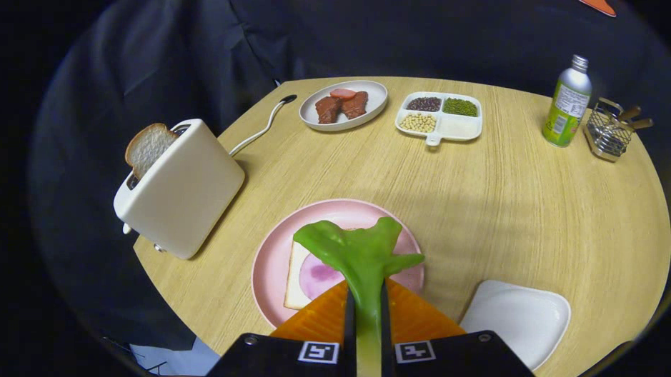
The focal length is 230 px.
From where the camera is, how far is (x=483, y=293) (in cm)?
18.5

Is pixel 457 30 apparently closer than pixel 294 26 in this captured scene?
Yes

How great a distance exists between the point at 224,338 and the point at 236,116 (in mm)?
1047

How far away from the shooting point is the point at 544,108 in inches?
12.81

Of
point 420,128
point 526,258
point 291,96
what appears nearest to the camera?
point 526,258

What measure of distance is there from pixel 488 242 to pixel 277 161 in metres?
0.39

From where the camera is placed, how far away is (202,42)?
706mm

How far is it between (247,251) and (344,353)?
0.29 meters

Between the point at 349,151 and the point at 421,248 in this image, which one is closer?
the point at 421,248

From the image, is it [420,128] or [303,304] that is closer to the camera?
[303,304]

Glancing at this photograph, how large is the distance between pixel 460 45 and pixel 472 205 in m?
0.51

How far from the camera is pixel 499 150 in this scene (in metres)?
0.30

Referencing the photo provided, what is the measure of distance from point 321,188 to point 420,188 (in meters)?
0.15

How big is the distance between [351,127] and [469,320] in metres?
0.40

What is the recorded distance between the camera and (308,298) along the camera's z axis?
0.22 metres

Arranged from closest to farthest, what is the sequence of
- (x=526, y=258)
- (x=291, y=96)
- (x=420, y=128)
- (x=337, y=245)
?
1. (x=337, y=245)
2. (x=526, y=258)
3. (x=420, y=128)
4. (x=291, y=96)

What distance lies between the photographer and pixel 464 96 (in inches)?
15.66

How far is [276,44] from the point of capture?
832 millimetres

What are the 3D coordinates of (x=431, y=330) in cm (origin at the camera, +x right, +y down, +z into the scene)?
(3.8, 7.0, 7.6)

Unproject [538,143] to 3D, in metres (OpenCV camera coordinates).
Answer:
(0.341, -0.089, 0.281)

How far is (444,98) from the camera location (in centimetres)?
40.9

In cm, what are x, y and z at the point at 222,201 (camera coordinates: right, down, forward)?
(-19.7, 2.6, 37.4)

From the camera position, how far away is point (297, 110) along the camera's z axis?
22.81 inches
